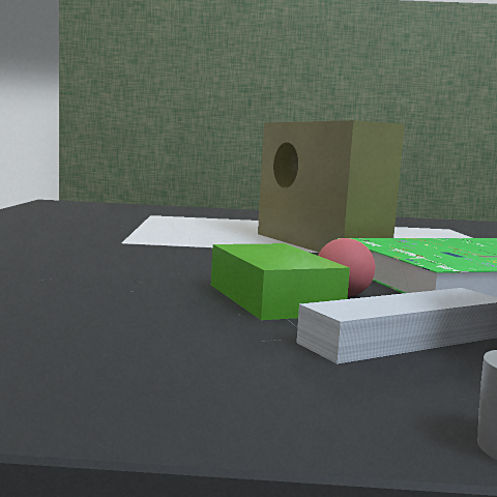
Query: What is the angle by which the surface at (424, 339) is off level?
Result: 90 deg
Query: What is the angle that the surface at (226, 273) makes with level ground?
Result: 90 deg
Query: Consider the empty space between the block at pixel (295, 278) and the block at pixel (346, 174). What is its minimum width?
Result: 13.5 centimetres
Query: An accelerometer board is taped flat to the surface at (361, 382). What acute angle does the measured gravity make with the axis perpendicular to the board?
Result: 0 deg
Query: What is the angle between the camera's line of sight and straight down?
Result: 80 deg
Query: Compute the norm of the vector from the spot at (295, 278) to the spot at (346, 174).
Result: 23.8 centimetres
